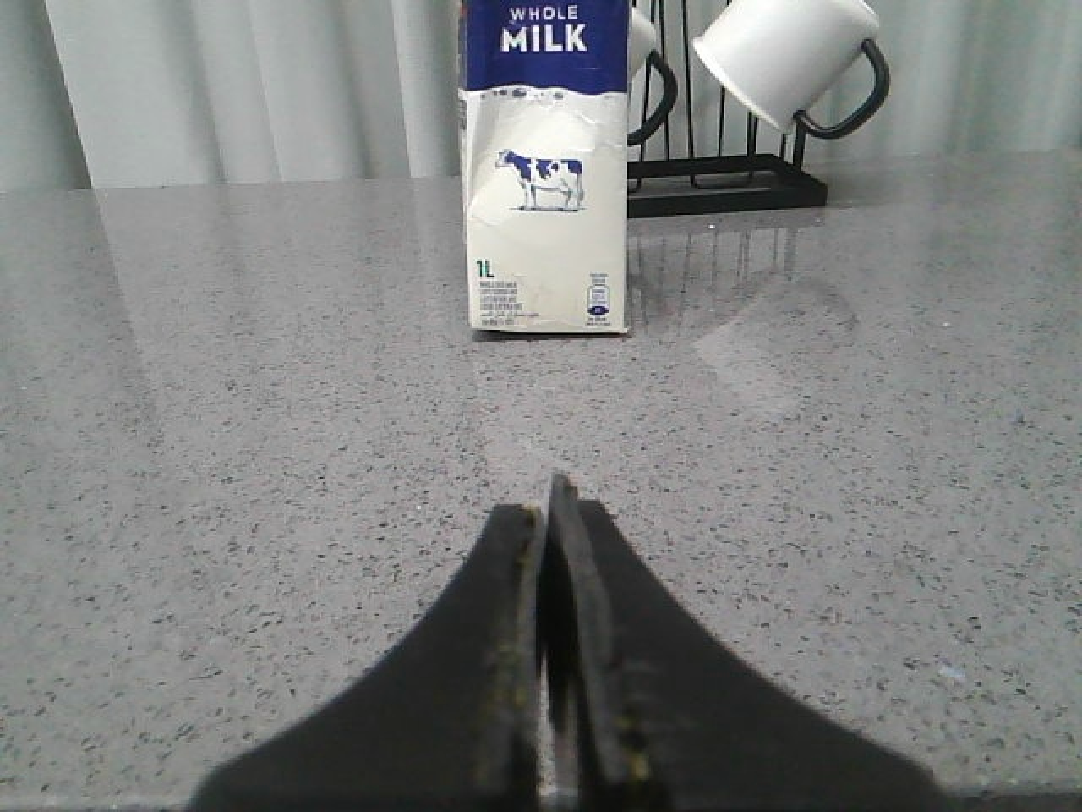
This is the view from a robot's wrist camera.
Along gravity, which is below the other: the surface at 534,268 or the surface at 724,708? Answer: the surface at 534,268
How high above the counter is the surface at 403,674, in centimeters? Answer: about 10.0 cm
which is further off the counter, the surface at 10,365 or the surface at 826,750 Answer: the surface at 826,750
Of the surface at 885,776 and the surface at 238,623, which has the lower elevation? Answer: the surface at 238,623
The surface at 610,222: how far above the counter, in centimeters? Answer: about 5.7 cm
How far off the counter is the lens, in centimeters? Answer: about 15.4 cm
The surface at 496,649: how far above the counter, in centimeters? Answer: about 9.8 cm
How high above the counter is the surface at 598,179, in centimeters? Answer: about 7.6 cm
